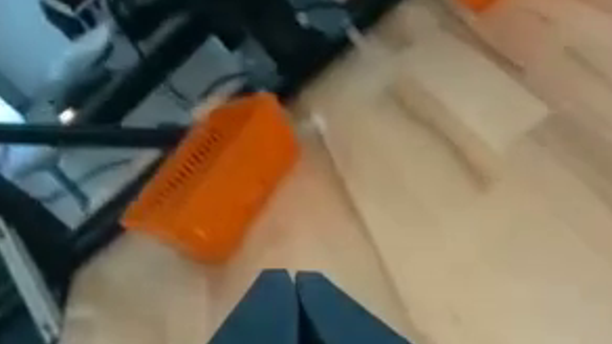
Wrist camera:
Input: how far away is pixel (105, 168) from the camera in this shot
Report lengths in m.
Output: 0.893m
Input: Please tell me whether pixel (147, 280) or pixel (47, 259) is farther from the camera.
Output: Pixel (47, 259)
Input: How far off is pixel (395, 233) from whoever took this picture? Report lengths in m.
Output: 0.440m
Input: Pixel (562, 122) and pixel (395, 233): distance? Report lengths in m.
Output: 0.118m
Input: Camera-to-pixel (562, 122) range? Report lengths in m.
Output: 0.414m
Input: How far off is pixel (476, 91) from whoever took this picture? Report lengths in m.
Output: 0.497m
